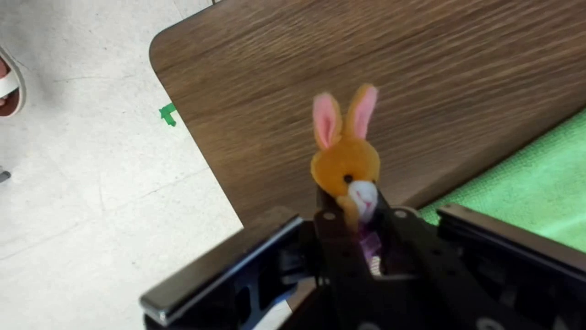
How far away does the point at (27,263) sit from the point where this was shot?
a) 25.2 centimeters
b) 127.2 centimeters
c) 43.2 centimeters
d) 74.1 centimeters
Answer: b
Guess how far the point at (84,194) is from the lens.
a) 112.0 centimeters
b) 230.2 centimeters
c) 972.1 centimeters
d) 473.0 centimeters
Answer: a
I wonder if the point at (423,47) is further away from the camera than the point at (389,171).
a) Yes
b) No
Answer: b
